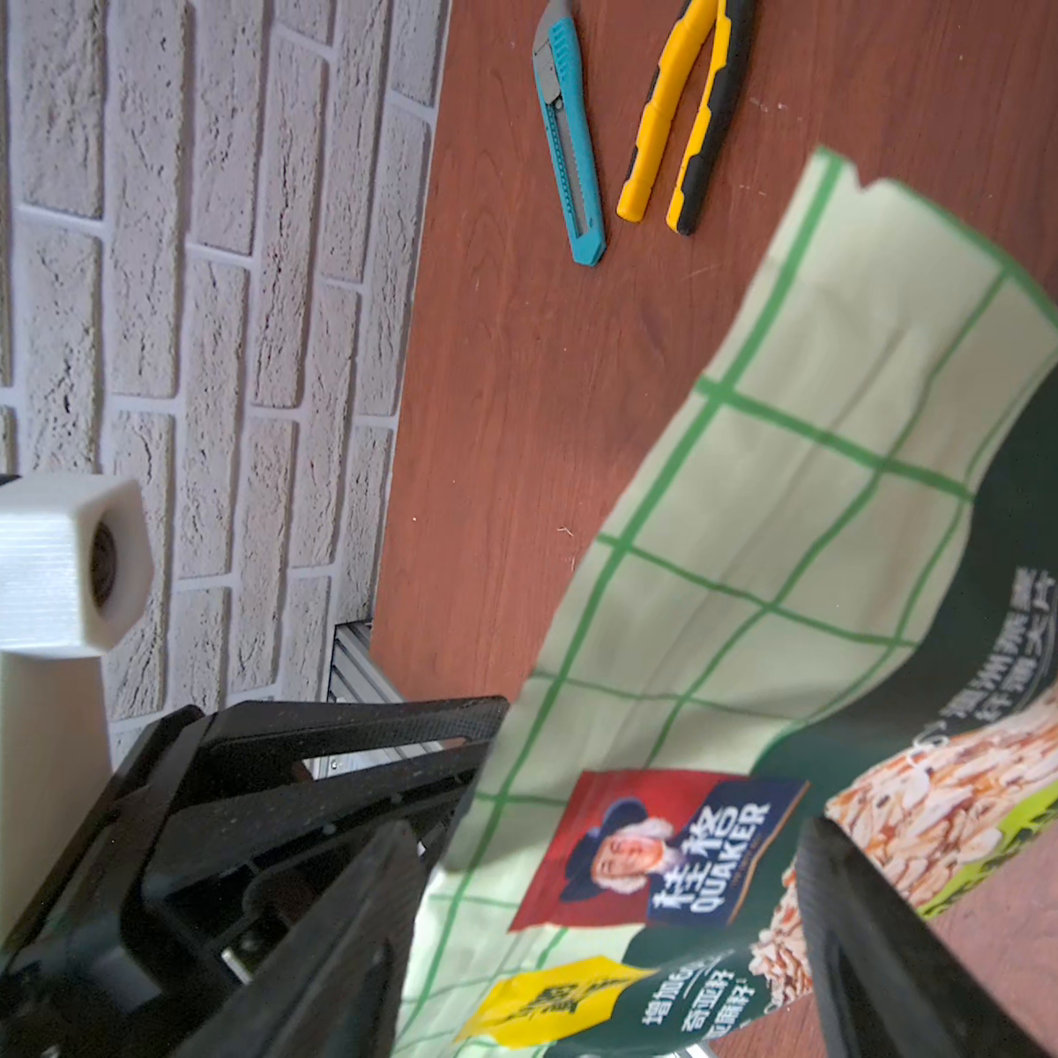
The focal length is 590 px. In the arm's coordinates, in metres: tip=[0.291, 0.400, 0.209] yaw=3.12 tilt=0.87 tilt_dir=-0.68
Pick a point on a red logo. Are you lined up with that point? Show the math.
Red logo: pixel (667, 854)
Spot straight below the gripper: (663, 832)
Gap right in the image ≈ -0.004 m
Gap up in the image ≈ -0.007 m
Image right, in the arm's axes = (cos(yaw), sin(yaw)) = (cos(3.12), sin(3.12)) = (-1.000, 0.022)
Image up, in the arm's axes = (-sin(yaw), cos(yaw)) = (-0.022, -1.000)
Move = gap right × image right + gap up × image up = -0.004 × (-1.000, 0.022) + (-0.007) × (-0.022, -1.000) = (0.004, 0.007) m
Target = tip + move = (0.291, 0.400) + (0.004, 0.007) = (0.295, 0.407) m
Distance to move = √(0.004² + 0.007²) = 0.008 m
Lined up (within 0.02 m)? 0.008 < 0.02, so yes
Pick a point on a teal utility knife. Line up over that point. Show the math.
Teal utility knife: pixel (571, 157)
Spot straight below the gripper: (663, 832)
Gap right in the image ≈ -0.208 m
Gap up in the image ≈ 0.269 m
Image right, in the arm's axes = (cos(yaw), sin(yaw)) = (cos(3.12), sin(3.12)) = (-1.000, 0.022)
Image up, in the arm's axes = (-sin(yaw), cos(yaw)) = (-0.022, -1.000)
Move = gap right × image right + gap up × image up = -0.208 × (-1.000, 0.022) + 0.269 × (-0.022, -1.000) = (0.202, -0.274) m
Target = tip + move = (0.291, 0.400) + (0.202, -0.274) = (0.493, 0.126) m
Distance to move = √(0.202² + (-0.274)²) = 0.340 m
Lined up already (within 0.02 m)? 0.340 ≥ 0.02, so no
